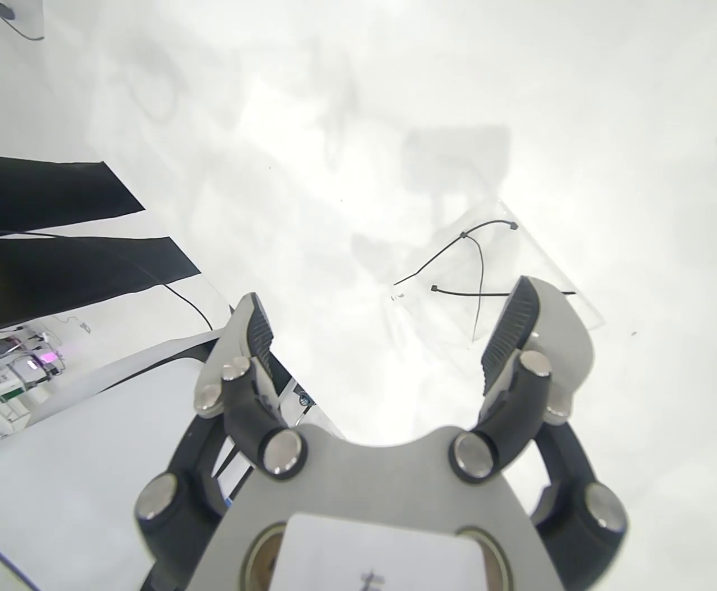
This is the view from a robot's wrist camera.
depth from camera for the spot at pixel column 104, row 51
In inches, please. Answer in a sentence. The depth of the spot at pixel column 104, row 51 is 10.1 inches.
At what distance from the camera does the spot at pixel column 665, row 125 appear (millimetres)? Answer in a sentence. In camera coordinates, the spot at pixel column 665, row 125 has a depth of 131 millimetres.
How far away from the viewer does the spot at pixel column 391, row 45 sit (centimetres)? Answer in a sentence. From the lens, the spot at pixel column 391, row 45 is about 16.3 centimetres away.
